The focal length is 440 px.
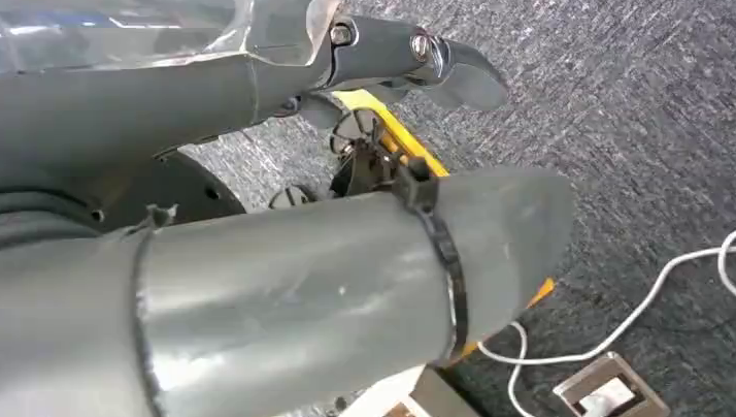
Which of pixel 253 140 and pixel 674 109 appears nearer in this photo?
pixel 674 109

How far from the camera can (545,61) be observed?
1.860ft

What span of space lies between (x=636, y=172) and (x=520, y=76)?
0.20m

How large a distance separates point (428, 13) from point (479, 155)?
21.2cm

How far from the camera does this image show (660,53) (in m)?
0.51

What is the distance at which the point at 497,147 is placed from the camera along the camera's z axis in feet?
2.00

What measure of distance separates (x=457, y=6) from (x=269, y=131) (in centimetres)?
36.4

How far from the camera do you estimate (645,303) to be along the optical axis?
558mm

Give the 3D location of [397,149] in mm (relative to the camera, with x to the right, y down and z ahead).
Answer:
(45, -89, 665)

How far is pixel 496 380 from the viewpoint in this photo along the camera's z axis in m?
0.66

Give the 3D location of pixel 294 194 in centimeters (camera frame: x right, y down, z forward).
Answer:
(-12.1, -2.3, 74.7)

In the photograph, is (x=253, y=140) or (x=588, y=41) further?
(x=253, y=140)

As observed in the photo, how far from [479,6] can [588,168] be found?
0.26m

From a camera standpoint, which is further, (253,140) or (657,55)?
(253,140)

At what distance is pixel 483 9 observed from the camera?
0.59 meters

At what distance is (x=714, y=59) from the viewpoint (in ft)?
1.61

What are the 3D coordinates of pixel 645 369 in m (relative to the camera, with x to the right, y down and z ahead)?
(0.381, 0.220, 0.574)

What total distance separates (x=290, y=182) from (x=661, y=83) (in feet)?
1.84

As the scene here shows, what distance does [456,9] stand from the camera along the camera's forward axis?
0.60m

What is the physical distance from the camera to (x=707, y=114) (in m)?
0.50

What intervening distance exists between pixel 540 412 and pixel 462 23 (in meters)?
0.58
